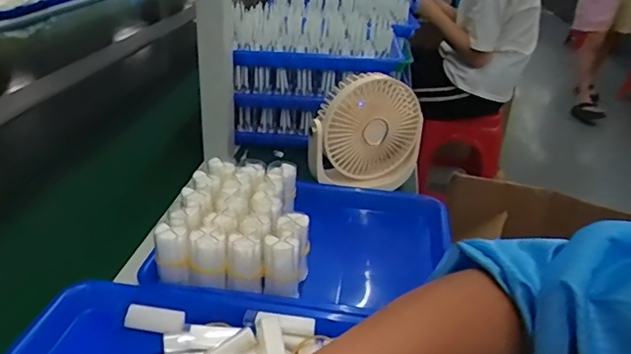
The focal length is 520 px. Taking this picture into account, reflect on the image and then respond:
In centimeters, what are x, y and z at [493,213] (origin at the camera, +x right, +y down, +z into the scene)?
(32.1, 6.6, 93.1)

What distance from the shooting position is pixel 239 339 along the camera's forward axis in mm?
449

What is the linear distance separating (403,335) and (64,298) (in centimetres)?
34.6

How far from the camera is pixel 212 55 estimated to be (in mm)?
749

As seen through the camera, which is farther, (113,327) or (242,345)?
(113,327)

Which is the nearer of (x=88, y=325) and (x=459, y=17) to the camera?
(x=88, y=325)

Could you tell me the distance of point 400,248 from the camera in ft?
2.375

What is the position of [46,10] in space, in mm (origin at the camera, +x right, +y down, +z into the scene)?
(-889, -552, 1710)

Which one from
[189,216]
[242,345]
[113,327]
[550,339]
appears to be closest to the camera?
[550,339]

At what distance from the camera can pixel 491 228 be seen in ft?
3.011

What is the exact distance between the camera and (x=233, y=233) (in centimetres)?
52.7

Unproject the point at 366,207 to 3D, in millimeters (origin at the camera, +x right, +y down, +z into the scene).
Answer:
(71, 43, 715)

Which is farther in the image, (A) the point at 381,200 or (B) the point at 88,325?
(A) the point at 381,200

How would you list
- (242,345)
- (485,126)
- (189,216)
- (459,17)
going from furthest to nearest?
(485,126) → (459,17) → (189,216) → (242,345)

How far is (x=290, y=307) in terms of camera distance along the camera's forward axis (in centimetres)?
49.6

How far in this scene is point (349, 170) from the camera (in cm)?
75.2

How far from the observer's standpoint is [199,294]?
20.04 inches

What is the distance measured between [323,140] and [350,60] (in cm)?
17.0

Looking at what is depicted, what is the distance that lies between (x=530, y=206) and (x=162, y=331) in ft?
2.209

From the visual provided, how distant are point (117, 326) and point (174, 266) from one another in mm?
75

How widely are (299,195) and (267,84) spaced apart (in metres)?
0.236

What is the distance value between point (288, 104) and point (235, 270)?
38.2cm

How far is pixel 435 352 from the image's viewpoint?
316 millimetres
